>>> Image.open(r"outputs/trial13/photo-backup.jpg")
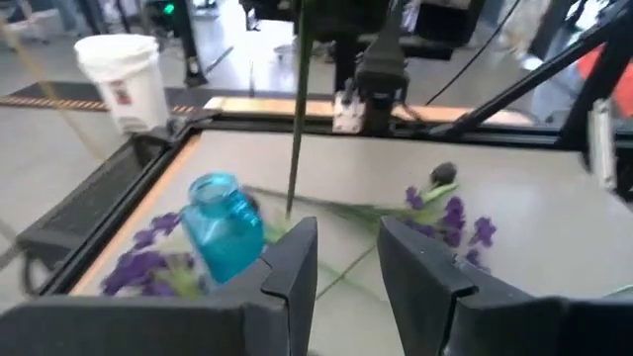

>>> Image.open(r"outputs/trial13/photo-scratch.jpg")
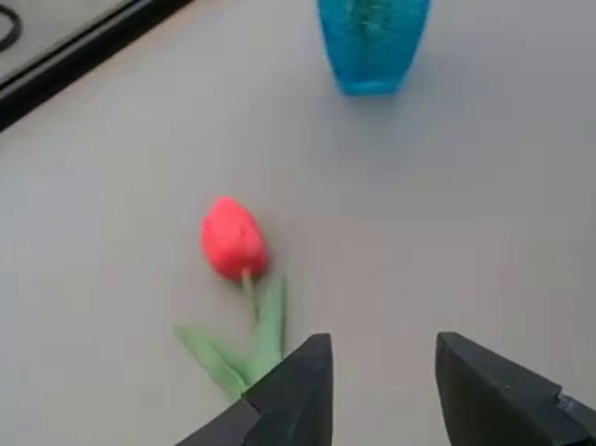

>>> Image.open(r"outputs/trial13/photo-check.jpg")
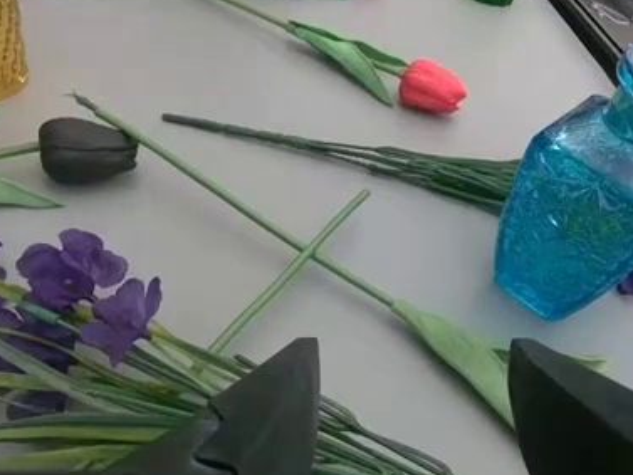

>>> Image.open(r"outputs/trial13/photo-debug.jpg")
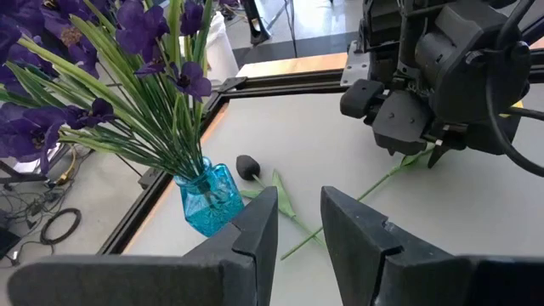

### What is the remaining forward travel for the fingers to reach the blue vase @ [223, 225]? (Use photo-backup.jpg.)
175 millimeters

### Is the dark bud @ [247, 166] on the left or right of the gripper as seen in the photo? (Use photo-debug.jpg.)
left

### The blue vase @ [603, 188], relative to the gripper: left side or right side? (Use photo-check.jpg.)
right

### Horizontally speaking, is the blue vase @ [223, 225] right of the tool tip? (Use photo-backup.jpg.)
no

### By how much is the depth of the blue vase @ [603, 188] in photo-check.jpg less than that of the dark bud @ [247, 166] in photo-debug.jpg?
225 millimeters

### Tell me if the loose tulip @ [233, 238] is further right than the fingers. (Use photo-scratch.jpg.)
no

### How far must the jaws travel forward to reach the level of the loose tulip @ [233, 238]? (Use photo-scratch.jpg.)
152 millimeters

